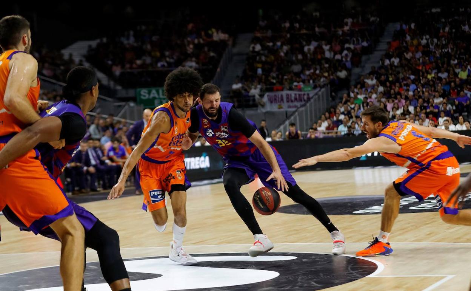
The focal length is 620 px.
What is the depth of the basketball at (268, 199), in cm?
610.5
